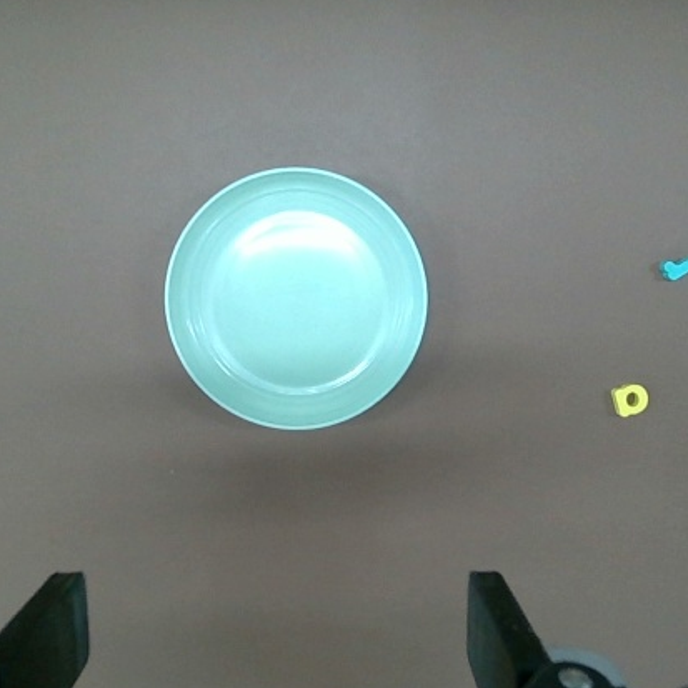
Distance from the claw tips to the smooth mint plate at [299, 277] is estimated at 0.357 m.
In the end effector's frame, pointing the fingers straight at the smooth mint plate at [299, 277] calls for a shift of 0.007 m left and 0.083 m up.
